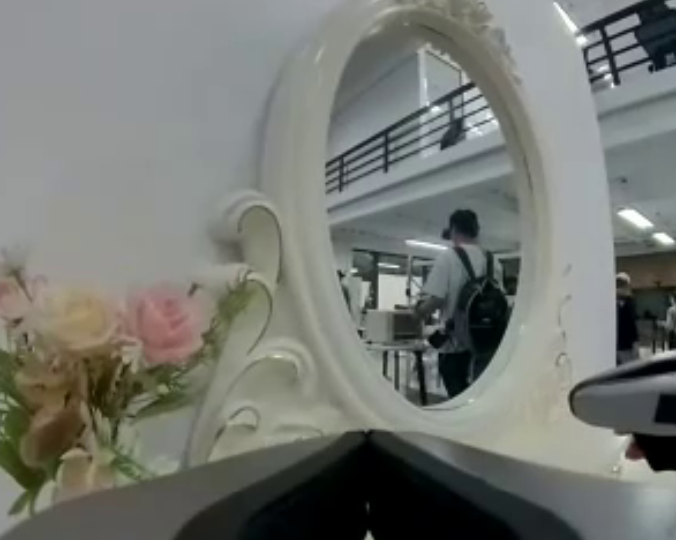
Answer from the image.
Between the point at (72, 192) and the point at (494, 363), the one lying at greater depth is the point at (494, 363).
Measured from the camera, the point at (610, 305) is 0.810 m away.
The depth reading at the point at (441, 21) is 0.455 m.
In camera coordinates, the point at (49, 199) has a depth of 0.245 m.
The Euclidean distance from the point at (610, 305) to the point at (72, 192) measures 1.143 m.
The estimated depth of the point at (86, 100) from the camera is 0.259 m.
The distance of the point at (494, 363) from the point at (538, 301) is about 0.139 m.
